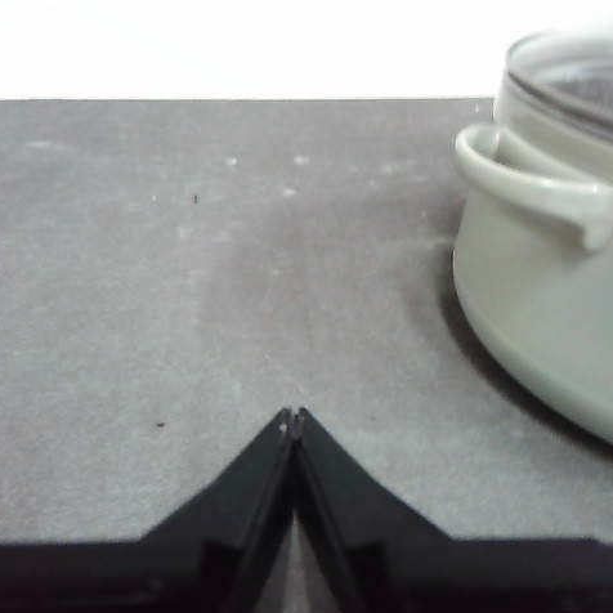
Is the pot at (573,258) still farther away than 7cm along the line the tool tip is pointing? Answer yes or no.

yes

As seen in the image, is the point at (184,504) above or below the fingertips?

below

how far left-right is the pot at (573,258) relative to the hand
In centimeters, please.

right: 10.8

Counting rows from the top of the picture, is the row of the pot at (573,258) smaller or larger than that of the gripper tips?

smaller

